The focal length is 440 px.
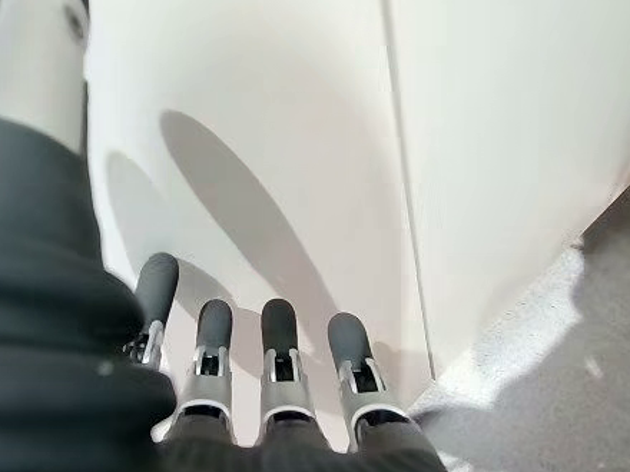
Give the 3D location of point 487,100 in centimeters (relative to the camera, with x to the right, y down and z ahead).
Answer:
(9.1, -7.5, 26.6)

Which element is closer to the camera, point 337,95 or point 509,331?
point 337,95

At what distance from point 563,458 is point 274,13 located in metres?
0.578

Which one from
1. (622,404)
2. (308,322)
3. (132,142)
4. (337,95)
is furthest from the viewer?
(622,404)

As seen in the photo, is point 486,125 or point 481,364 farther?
point 481,364

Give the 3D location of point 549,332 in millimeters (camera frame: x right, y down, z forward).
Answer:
(272, 114, 608)

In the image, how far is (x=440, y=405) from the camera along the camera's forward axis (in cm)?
58.3

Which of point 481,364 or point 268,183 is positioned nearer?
point 268,183

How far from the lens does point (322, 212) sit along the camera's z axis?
221 millimetres

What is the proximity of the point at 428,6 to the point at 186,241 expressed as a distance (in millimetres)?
135

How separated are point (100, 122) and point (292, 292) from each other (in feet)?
0.482

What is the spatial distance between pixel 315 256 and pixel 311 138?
75mm

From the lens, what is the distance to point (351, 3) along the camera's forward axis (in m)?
0.162

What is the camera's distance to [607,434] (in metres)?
0.555

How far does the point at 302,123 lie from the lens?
17.7 centimetres

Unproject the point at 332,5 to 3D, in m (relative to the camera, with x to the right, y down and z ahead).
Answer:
(0.005, -0.080, 0.156)

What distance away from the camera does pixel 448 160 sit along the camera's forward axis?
0.909ft

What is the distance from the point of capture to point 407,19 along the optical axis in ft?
0.612

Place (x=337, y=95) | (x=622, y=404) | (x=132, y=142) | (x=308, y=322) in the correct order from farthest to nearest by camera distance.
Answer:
(x=622, y=404) → (x=308, y=322) → (x=337, y=95) → (x=132, y=142)

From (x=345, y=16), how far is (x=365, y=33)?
0.047 feet

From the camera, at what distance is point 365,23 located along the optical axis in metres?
0.172

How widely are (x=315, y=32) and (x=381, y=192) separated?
108mm

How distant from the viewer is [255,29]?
0.139m
